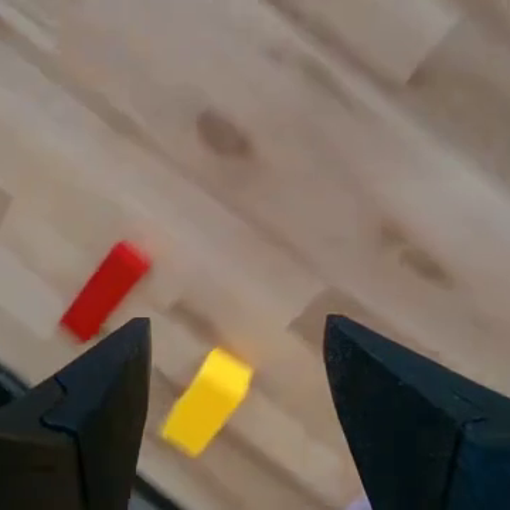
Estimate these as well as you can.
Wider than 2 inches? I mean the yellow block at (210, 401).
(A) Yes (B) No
B
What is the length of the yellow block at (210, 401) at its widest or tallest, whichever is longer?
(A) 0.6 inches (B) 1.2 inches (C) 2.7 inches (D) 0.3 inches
C
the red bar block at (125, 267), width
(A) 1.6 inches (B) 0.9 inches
B
